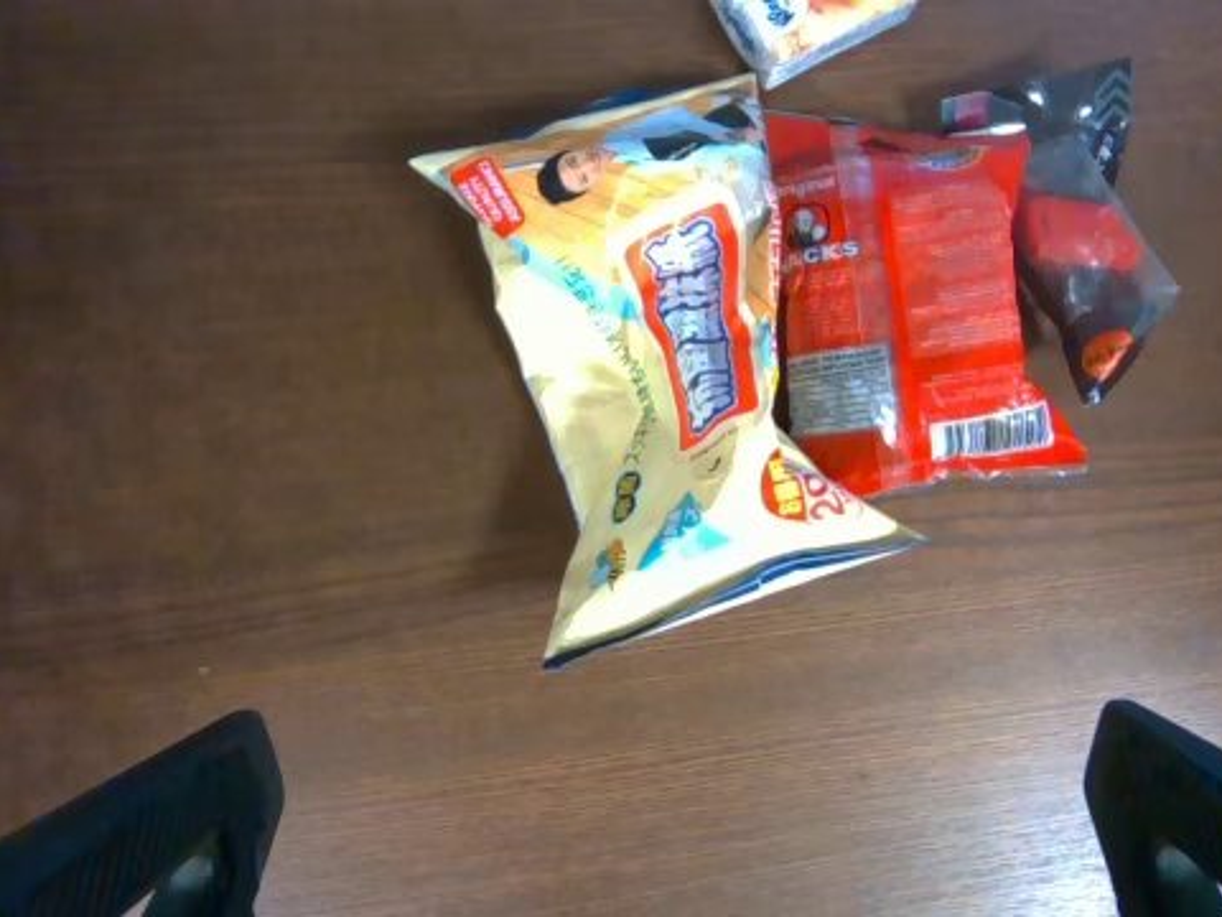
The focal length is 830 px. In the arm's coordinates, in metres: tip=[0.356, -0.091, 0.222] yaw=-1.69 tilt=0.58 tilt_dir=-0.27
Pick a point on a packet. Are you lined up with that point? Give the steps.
Packet: at (1098, 281)
Spot straight below the gripper: (631, 622)
Offset right in the image ~ 0.185 m
Offset up in the image ~ 0.132 m
Image right, in the arm's axes = (cos(yaw), sin(yaw)) = (cos(-1.69), sin(-1.69)) = (-0.119, -0.993)
Image up, in the arm's axes = (-sin(yaw), cos(yaw)) = (0.993, -0.119)
Move = offset right * image right + offset up * image up = 0.185 * (-0.119, -0.993) + 0.132 * (0.993, -0.119) = (0.109, -0.199) m
Goal = tip + move = (0.356, -0.091) + (0.109, -0.199) = (0.465, -0.290) m
Length of the move = sqrt(0.109**2 + (-0.199)**2) = 0.227 m
Lined up (within 0.02 m)? 0.227 >= 0.02, so no
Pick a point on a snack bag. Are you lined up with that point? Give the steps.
Snack bag: at (622, 205)
Spot straight below the gripper: (631, 622)
Offset right in the image ~ -0.006 m
Offset up in the image ~ 0.142 m
Image right, in the arm's axes = (cos(yaw), sin(yaw)) = (cos(-1.69), sin(-1.69)) = (-0.119, -0.993)
Image up, in the arm's axes = (-sin(yaw), cos(yaw)) = (0.993, -0.119)
Move = offset right * image right + offset up * image up = -0.006 * (-0.119, -0.993) + 0.142 * (0.993, -0.119) = (0.142, -0.011) m
Goal = tip + move = (0.356, -0.091) + (0.142, -0.011) = (0.498, -0.102) m
Length of the move = sqrt(0.142**2 + (-0.011)**2) = 0.142 m
Lined up (within 0.02 m)? 0.142 >= 0.02, so no
